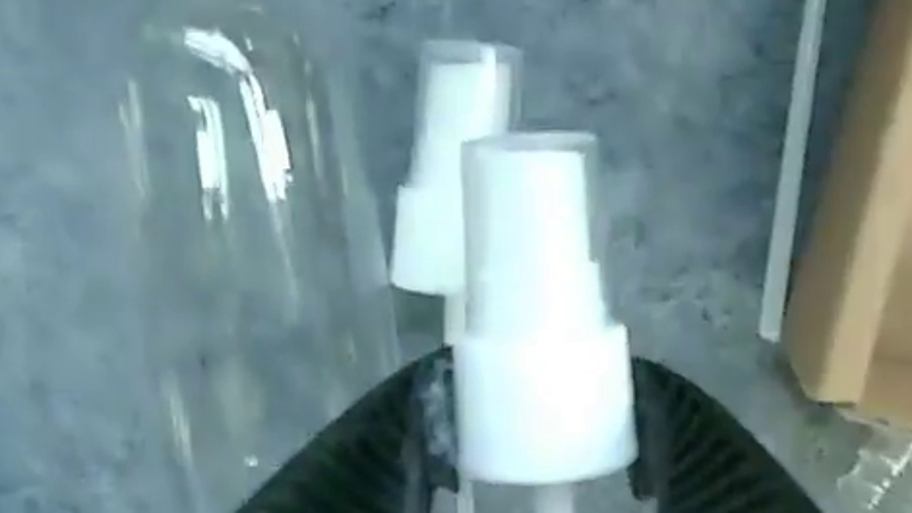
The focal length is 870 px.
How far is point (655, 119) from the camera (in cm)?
15.4
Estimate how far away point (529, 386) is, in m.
0.109
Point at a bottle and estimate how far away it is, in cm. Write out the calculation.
Location: (272, 333)
Opposite edges: (138, 215), (364, 180)
Span in the image = √((364 - 138)² + (215 - 180)²) = 229 px
Actual span ≈ 4.6 cm
Depth = focal length · actual span / span in the image = 870 · 4.6 / 229 = 17.5 cm
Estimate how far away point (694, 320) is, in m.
0.157
